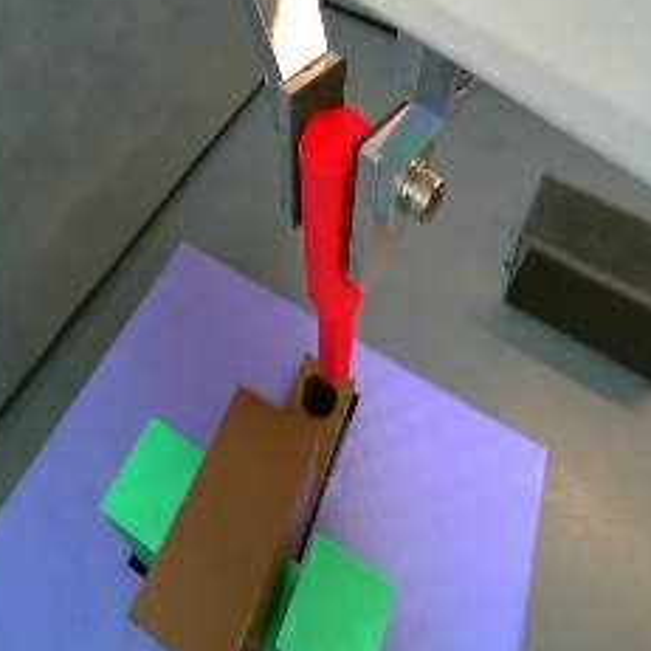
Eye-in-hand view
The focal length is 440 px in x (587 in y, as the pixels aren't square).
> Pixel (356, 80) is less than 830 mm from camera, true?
Yes.
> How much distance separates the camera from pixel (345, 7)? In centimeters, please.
52.0 cm.
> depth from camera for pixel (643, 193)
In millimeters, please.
421 mm.
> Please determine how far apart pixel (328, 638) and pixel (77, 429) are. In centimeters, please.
15.2 cm.
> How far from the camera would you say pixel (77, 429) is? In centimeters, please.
21.8 cm.
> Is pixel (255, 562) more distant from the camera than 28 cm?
No.
